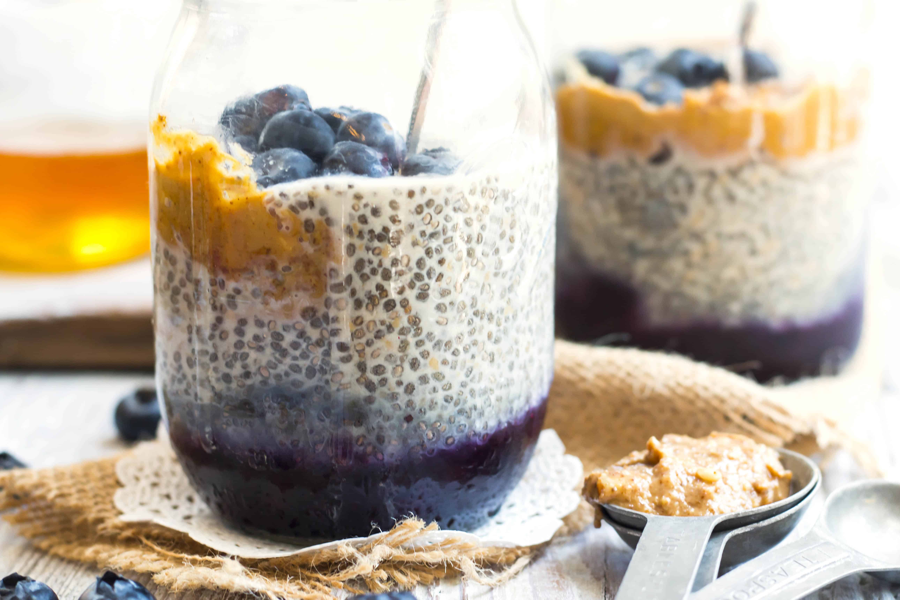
<question>I'd like the distance from the camera to the metal measuring spoon @ <736, 541>.</question>
<answer>It's about 32.9cm away.</answer>
<question>Tell me if the chia seed pudding @ <349, 336> is nearer to the camera than 10cm. Reply YES or NO.</question>
<answer>NO.</answer>
<question>Find the distance between the white lace doily @ <203, 526> and the camera.</question>
<answer>34.9cm.</answer>
<question>ok so point <312, 356> and point <657, 183>, which one is further away from the camera in this shot</question>
<answer>The more distant is point <657, 183>.</answer>
<question>Camera distance of the blueberry jam layer @ <341, 470>?</question>
<answer>32.9cm.</answer>
<question>How far do you reckon the chia seed pudding @ <349, 336> is from the metal measuring spoon @ <736, 541>?</question>
<answer>Somewhere around 9.3cm.</answer>
